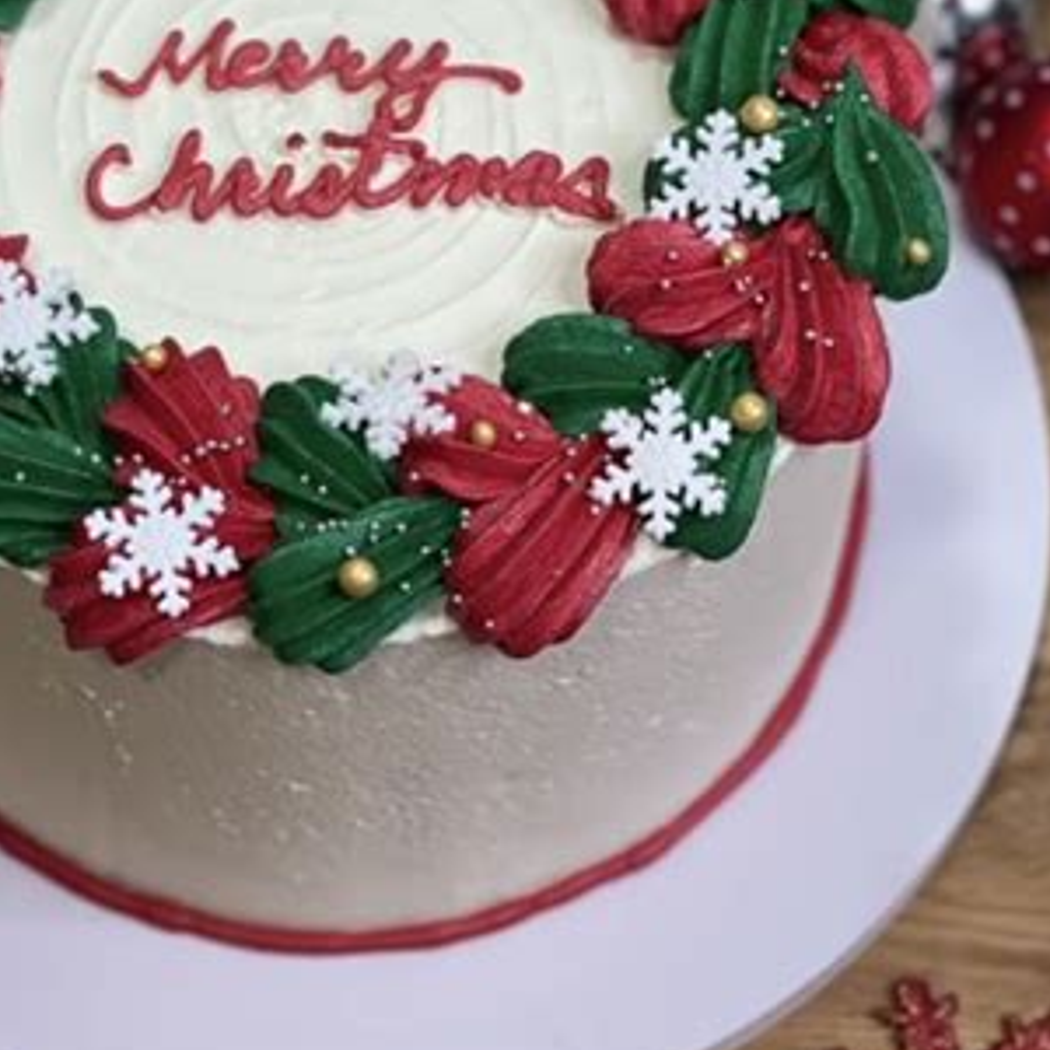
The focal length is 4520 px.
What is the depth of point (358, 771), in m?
0.761
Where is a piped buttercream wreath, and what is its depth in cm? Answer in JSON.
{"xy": [390, 435], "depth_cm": 73.1}
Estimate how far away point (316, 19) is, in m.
0.793
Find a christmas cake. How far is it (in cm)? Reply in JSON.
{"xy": [337, 278], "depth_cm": 76.0}
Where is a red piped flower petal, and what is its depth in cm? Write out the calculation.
Position in the image: (141, 610)
Edge pixels: (61, 617), (267, 547)
Span in pixels = sqrt((267 - 61)^2 + (617 - 547)^2) = 218 px
Real span ≈ 3.5 cm
Depth = focal length * real span / span in pixels = 4520 * 3.5 / 218 = 72.6 cm
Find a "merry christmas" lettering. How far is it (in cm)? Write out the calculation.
Position in the image: (351, 155)
Edge pixels: (106, 148), (603, 162)
Span in pixels = sqrt((603 - 106)^2 + (162 - 148)^2) = 497 px
Real span ≈ 8.5 cm
Depth = focal length * real span / span in pixels = 4520 * 8.5 / 497 = 77.3 cm
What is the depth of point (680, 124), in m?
0.772
